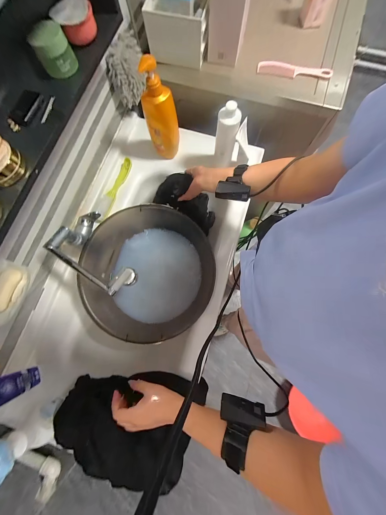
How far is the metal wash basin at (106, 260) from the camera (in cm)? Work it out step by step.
Edges: (145, 204), (145, 344)
Real size: about 41.8 cm
Apparent size = 344 - 204 = 140 px
Focal length: about 190 px
Distance from the camera = focal length * real size / apparent size = 190 * 41.8 / 140 = 56.7 cm
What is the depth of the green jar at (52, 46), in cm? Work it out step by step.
Edges: (37, 23), (69, 77)
Real size: about 11.6 cm
Apparent size = sqrt((69 - 37)^2 + (77 - 23)^2) = 63 px
Distance from the camera = focal length * real size / apparent size = 190 * 11.6 / 63 = 35.0 cm
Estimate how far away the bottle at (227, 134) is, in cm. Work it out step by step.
Edges: (231, 100), (224, 167)
Real size: about 20.4 cm
Apparent size = sqrt((231 - 224)^2 + (167 - 100)^2) = 67 px
Distance from the camera = focal length * real size / apparent size = 190 * 20.4 / 67 = 57.9 cm
